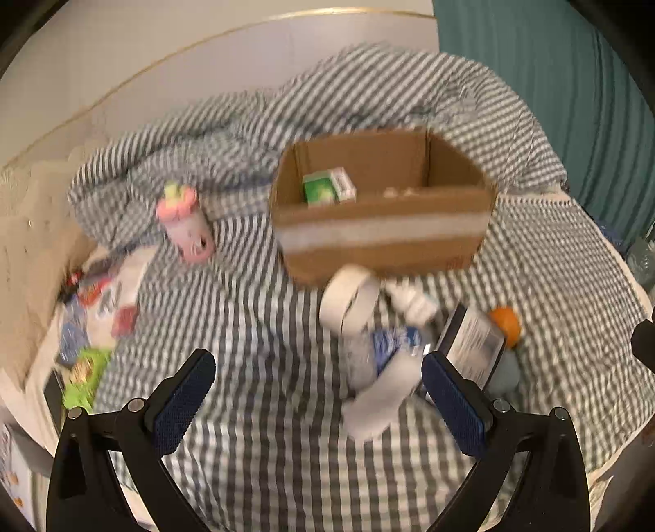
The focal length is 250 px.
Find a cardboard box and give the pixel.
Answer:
(381, 241)

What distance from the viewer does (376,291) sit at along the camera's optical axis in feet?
0.985

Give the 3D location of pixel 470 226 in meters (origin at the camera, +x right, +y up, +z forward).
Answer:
(0.184, 0.063, 0.262)

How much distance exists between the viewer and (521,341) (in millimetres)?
241

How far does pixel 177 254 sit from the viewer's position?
1.549 ft

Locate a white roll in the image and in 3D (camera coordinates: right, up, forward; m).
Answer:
(384, 405), at (0.058, -0.112, 0.197)

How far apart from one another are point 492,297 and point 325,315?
0.242 m

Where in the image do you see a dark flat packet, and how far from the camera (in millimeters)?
(471, 343), 210 millimeters

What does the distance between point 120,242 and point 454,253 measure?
683mm

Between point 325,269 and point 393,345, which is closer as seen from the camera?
point 393,345

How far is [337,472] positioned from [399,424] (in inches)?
3.08

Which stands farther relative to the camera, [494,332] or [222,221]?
[222,221]

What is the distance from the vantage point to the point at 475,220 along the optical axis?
0.835 feet

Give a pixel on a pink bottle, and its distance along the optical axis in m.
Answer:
[186,225], 0.390 m

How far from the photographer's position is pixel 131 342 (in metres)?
0.329

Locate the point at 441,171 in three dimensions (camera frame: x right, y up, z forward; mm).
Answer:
(209, 182, 362)

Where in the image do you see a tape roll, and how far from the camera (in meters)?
(347, 299), 0.250 meters

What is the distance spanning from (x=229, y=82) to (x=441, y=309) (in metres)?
1.304

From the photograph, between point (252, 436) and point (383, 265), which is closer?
point (252, 436)

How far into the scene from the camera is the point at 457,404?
0.233ft

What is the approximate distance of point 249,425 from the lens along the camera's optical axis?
0.766 ft

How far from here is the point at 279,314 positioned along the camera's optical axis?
33.0 cm

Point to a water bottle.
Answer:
(381, 348)
